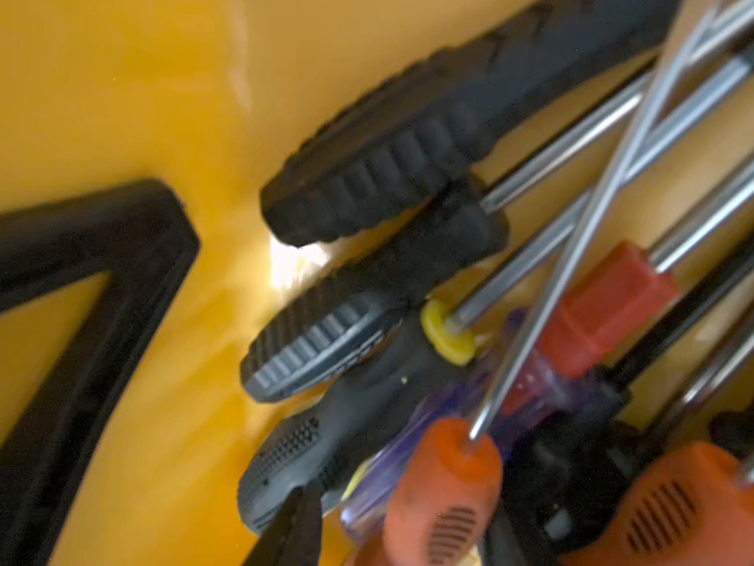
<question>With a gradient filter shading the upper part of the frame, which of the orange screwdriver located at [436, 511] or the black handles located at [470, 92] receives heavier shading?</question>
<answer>the black handles</answer>
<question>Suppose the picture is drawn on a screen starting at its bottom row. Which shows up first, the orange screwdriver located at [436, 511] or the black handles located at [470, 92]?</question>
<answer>the orange screwdriver</answer>
